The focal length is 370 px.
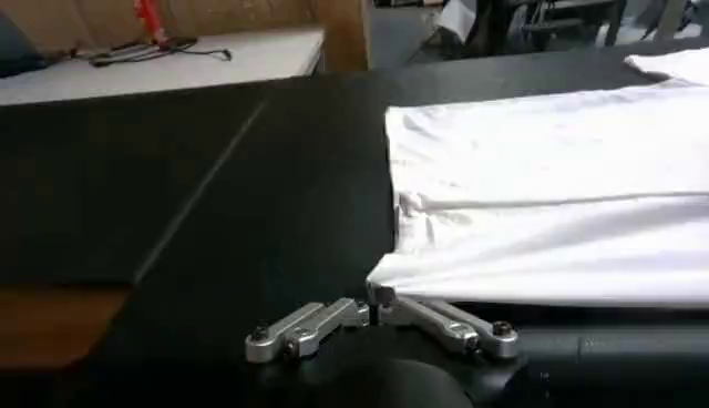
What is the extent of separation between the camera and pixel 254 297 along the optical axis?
0.893 ft

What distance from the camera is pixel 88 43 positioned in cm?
159.7

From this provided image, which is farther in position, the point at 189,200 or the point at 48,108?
the point at 48,108

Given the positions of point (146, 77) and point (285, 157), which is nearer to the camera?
point (285, 157)

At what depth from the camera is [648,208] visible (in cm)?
25.9

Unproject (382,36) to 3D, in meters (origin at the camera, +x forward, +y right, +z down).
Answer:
(4.213, 0.356, -1.941)

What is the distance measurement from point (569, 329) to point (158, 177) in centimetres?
44.7

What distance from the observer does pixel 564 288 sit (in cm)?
22.0

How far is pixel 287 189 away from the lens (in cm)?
39.4

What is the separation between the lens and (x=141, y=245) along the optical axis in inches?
13.40

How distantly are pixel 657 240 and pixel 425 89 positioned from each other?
398 millimetres

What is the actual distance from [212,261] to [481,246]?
218 mm

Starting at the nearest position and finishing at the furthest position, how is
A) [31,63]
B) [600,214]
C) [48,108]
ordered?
[600,214] < [48,108] < [31,63]

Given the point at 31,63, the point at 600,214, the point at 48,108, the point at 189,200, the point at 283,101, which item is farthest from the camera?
the point at 31,63

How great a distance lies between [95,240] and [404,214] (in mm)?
299

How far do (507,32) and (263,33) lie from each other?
105.0 centimetres

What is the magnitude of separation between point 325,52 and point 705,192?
1.169 metres

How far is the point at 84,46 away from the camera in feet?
5.262

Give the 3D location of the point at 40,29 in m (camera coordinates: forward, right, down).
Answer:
(1.592, -1.361, -0.763)

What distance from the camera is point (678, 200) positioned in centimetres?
26.8

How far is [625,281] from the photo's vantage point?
0.222 meters

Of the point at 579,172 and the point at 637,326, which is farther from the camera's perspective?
the point at 579,172

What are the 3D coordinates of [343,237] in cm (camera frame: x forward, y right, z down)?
(31.7, -0.7, 2.9)
